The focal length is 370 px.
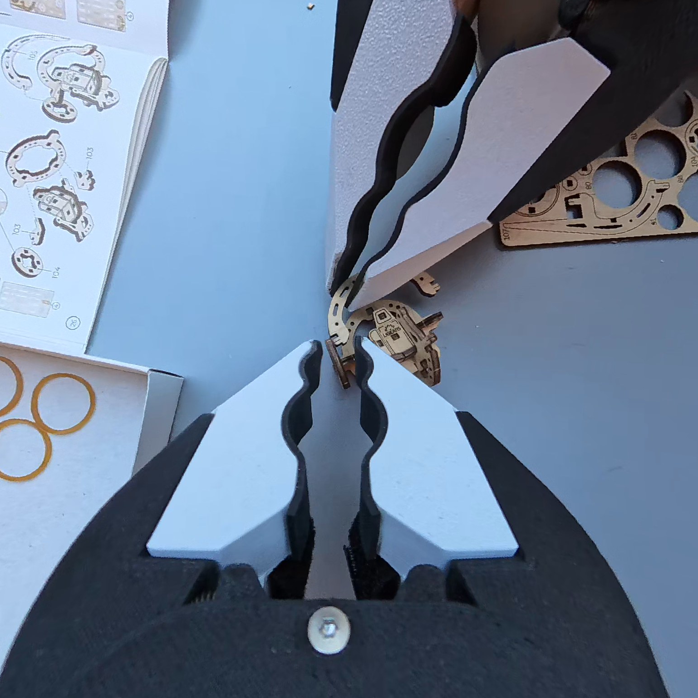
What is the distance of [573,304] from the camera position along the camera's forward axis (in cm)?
18.2

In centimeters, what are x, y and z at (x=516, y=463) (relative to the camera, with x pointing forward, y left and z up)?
(7.9, -3.7, -2.6)

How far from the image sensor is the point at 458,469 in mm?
78

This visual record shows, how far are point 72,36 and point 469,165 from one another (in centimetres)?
21.7

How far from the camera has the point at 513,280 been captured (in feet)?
0.601

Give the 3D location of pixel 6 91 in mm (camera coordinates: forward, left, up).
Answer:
(176, 160, 118)

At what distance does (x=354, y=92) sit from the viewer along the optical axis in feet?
0.389

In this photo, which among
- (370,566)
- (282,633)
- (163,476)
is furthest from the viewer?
(370,566)

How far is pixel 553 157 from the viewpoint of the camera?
0.105 metres

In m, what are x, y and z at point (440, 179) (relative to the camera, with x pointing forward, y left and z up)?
(0.118, -0.028, 0.051)

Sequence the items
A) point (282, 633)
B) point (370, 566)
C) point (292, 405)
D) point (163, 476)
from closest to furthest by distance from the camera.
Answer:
point (282, 633) → point (163, 476) → point (292, 405) → point (370, 566)

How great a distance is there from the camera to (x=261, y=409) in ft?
0.313

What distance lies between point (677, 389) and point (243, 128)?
24.6cm

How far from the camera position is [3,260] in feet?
0.558

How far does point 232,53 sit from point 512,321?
0.196 m

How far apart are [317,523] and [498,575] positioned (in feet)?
0.377

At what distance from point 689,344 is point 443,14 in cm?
18.2

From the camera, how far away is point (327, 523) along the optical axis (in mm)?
158

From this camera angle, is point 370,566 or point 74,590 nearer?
point 74,590

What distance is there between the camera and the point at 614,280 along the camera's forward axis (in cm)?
18.6

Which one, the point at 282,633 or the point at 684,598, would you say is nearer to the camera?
the point at 282,633

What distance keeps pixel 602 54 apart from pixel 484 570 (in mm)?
118

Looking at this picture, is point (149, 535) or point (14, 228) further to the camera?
point (14, 228)
